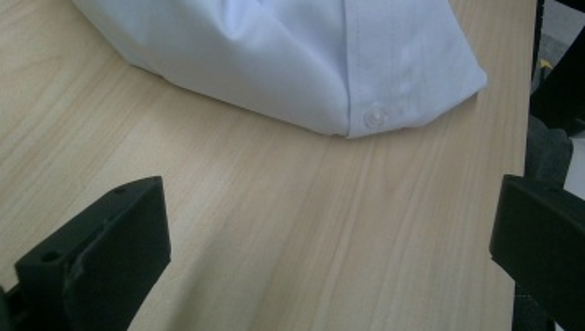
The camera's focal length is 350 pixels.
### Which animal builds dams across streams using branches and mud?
Beavers build dams out of branches and mud.

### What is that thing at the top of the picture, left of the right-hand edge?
It's a pale, buttoned piece of clothing that looks like a shirt.

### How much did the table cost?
I can't tell from the photo.

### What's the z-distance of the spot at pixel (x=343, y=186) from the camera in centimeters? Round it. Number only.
17

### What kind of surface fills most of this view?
A light wood-grain tabletop.

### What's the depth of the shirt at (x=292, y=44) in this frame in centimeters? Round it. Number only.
13

